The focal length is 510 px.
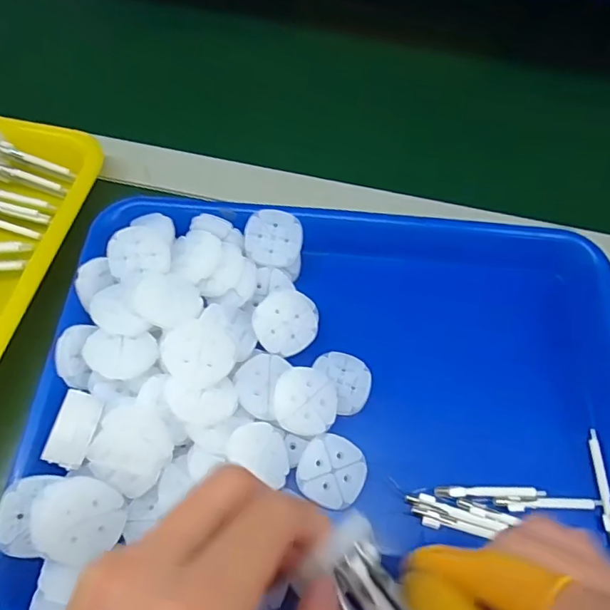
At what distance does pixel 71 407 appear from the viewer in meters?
0.240

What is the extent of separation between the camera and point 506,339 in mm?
325

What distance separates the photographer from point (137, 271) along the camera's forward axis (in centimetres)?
29.6

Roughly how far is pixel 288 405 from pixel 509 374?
0.148m

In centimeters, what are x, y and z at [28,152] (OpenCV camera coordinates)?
(-18.9, -10.4, 34.7)

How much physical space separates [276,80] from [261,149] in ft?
0.363

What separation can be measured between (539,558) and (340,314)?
0.615ft

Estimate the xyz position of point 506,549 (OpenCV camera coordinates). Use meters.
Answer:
(0.074, 0.089, 0.186)

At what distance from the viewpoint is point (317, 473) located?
0.864ft

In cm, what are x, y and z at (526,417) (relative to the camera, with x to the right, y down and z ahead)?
(13.4, 6.8, 30.7)

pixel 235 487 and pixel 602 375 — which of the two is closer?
pixel 235 487

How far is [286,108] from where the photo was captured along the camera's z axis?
824 mm

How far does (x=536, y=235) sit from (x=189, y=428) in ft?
0.801

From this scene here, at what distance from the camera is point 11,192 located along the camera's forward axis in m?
0.341

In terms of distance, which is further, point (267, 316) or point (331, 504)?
point (267, 316)

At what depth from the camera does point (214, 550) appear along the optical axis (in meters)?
0.153

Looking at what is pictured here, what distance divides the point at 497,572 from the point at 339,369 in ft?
0.474

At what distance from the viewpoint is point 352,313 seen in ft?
1.111

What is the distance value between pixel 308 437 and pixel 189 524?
0.370 feet

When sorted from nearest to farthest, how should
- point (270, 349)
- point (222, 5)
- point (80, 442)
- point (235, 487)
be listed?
point (235, 487)
point (80, 442)
point (270, 349)
point (222, 5)

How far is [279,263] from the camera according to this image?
0.317 meters

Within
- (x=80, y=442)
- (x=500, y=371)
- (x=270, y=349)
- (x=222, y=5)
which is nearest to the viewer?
(x=80, y=442)
